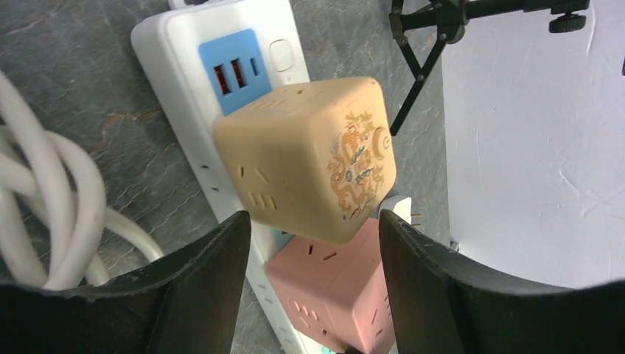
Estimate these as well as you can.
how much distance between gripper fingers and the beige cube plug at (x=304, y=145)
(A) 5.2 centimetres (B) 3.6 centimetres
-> (A) 5.2 centimetres
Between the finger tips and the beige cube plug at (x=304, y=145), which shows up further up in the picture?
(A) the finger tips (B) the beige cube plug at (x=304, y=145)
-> (B) the beige cube plug at (x=304, y=145)
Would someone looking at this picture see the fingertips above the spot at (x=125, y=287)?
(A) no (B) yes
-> (B) yes
